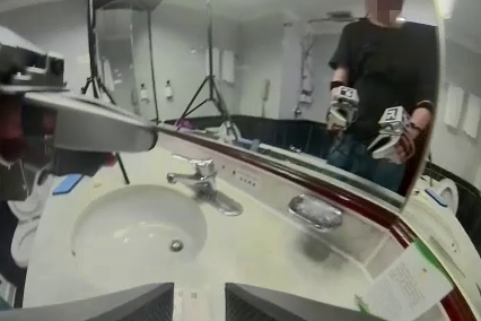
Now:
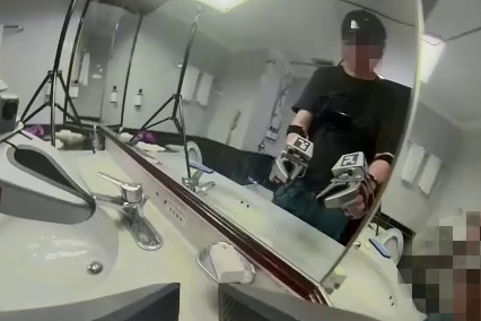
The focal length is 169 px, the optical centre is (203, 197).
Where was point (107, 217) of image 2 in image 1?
[183, 196]
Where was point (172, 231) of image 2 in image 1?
[246, 197]
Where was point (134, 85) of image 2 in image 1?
[161, 78]
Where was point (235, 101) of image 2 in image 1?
[261, 71]
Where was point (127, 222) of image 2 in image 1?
[203, 196]
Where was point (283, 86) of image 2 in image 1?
[306, 47]
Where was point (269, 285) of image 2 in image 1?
[353, 225]
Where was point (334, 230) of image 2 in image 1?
[392, 181]
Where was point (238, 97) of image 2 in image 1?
[264, 67]
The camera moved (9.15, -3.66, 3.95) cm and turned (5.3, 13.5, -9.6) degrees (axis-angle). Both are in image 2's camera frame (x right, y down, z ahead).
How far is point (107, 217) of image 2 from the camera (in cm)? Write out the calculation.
Same point in image 1: (183, 196)
Lens distortion: too large to triangulate
Depth by eye ≈ 45.6 cm
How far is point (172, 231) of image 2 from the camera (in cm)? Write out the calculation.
Same point in image 1: (246, 197)
Lens distortion: small
With the camera's turn undone = (246, 197) rotated by (-5.3, -13.5, 9.6) degrees = (204, 216)
Disparity in x = 204 - 172 = 32 px
Pixels from centre = 204 - 203 = 1 px
Depth = (focal length × move right - pixels from centre × move ahead) / disparity = (169 × 9.15 - 1 × 3.95) / 32 = (1546.35 - 3.95) / 32 = 1542.4 / 32 = 48.2 cm
